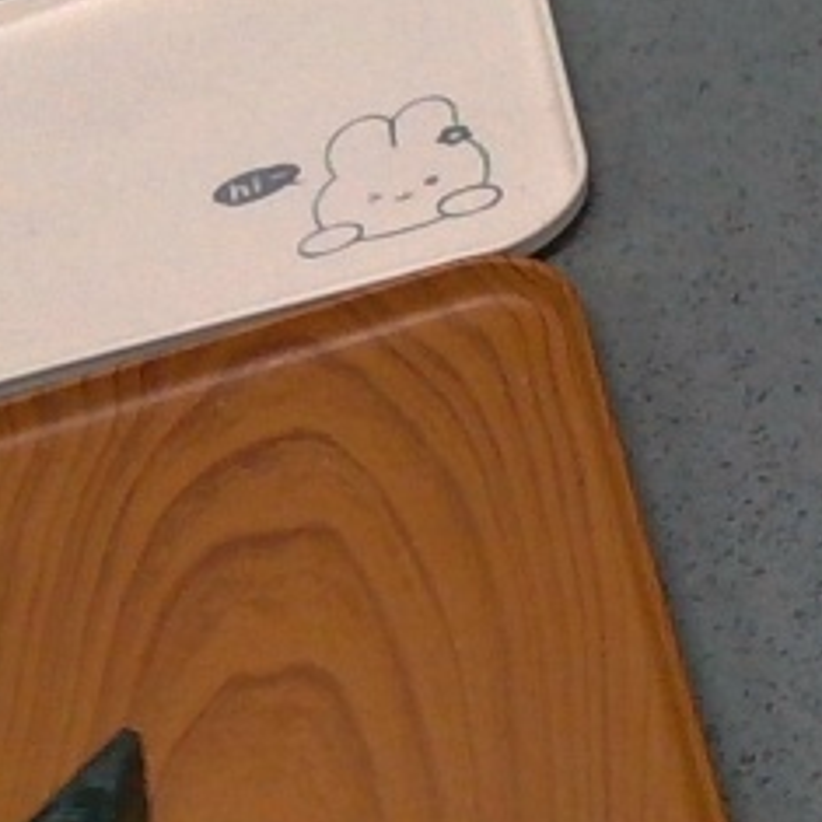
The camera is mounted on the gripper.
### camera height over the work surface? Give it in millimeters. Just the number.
271

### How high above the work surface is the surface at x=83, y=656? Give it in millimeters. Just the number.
0

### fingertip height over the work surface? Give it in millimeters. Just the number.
184

